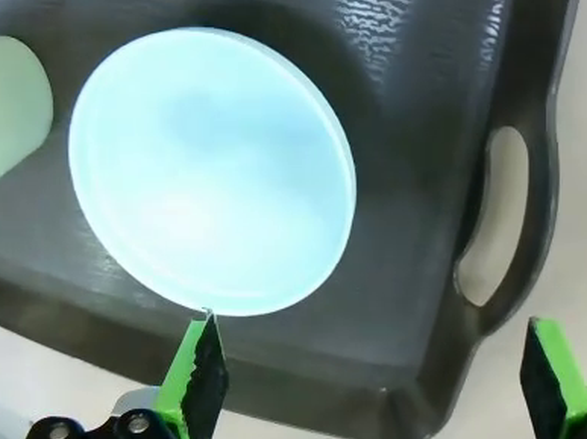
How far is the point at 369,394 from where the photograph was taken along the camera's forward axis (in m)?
0.30

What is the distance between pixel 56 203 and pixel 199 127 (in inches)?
5.79

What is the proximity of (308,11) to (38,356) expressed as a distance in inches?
13.08

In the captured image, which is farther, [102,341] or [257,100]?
[102,341]

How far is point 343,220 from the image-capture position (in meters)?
0.19

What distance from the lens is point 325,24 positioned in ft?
0.69

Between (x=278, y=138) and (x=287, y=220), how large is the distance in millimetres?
31

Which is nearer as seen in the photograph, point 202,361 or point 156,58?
point 202,361

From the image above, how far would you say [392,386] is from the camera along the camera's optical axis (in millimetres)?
295

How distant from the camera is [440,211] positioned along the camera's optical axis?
0.23m

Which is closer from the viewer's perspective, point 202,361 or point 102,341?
point 202,361

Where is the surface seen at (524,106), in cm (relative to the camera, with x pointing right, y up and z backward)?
(8.5, 4.2, -18.9)

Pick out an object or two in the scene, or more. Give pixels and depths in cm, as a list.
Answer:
- blue bowl (211, 171): 20.1 cm

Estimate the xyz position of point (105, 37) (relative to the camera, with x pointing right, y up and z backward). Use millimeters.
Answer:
(-90, 83, -239)

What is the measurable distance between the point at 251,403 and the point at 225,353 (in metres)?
0.03

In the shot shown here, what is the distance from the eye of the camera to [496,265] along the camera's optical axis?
0.800ft

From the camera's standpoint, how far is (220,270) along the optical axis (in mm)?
218

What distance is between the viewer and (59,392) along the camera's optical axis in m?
0.41
